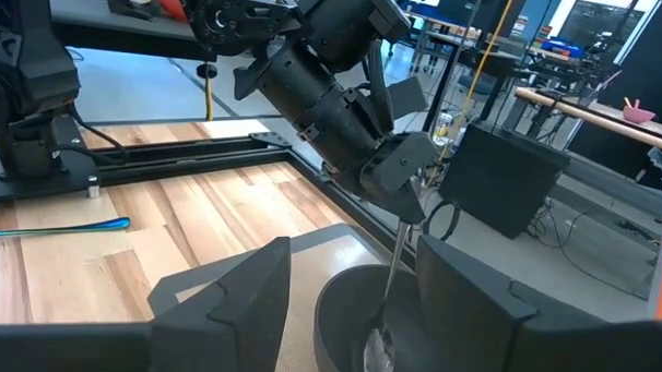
camera-to-spot at pixel (71, 238) distance (meters): 0.370
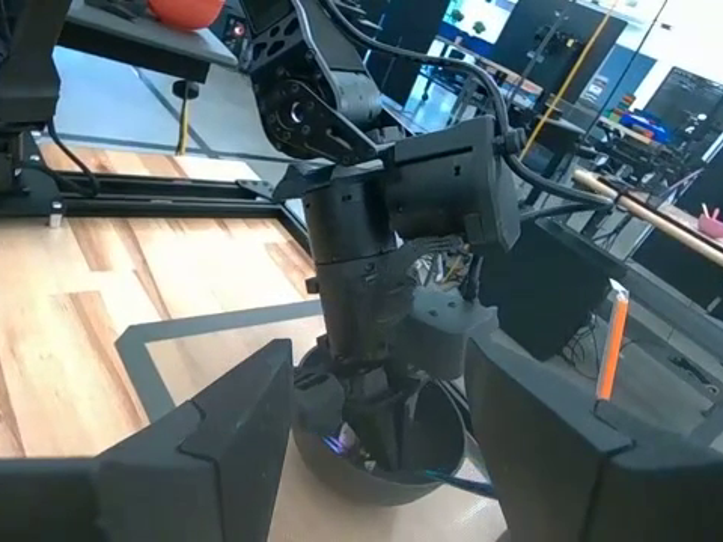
camera-to-spot at pixel (220, 83) distance (meters): 4.172
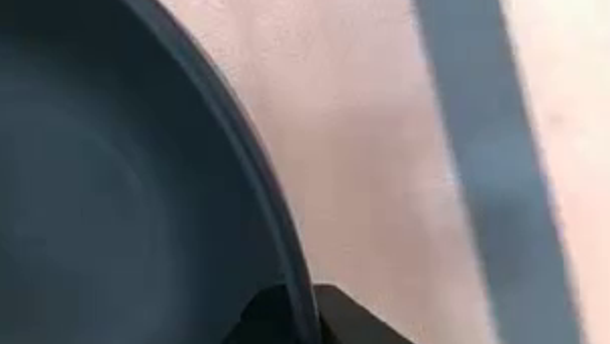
camera-to-spot at pixel (41, 158) distance (meters): 0.133
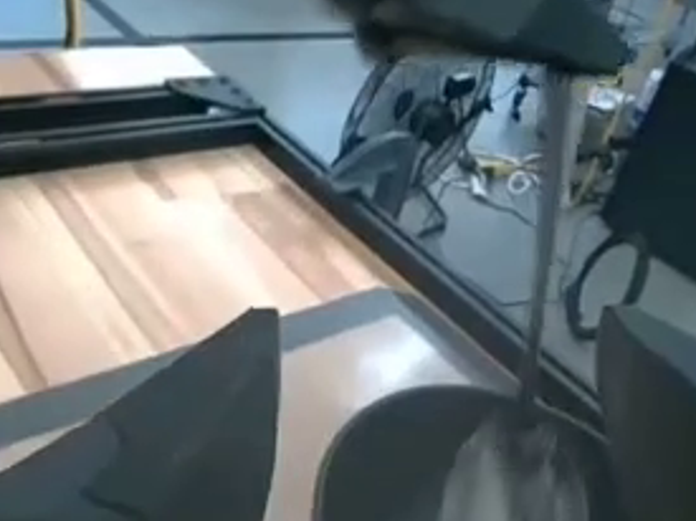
camera-to-spot at pixel (142, 352) distance (meters): 0.431
